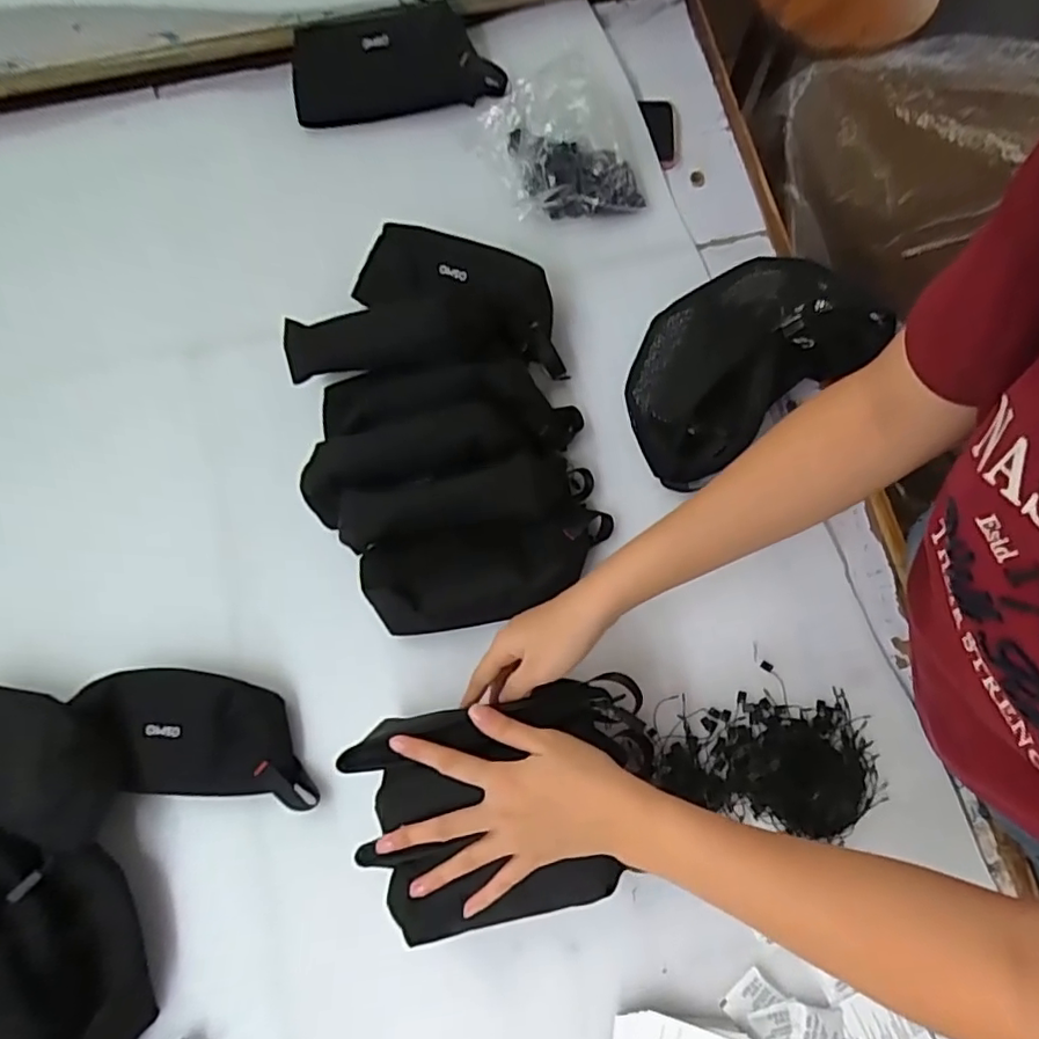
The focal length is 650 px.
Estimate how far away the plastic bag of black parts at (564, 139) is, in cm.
64.1
